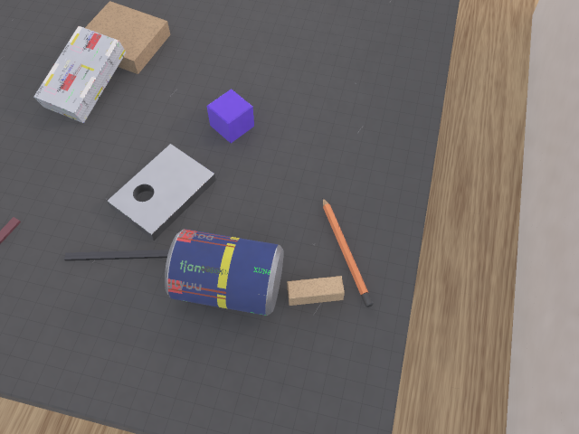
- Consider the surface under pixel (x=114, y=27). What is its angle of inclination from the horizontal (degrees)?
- 0 deg
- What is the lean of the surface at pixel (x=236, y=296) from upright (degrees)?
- 29 deg
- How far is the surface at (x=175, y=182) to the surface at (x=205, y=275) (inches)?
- 6.4 inches
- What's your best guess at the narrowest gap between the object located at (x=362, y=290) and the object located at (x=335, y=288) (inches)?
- 0.6 inches
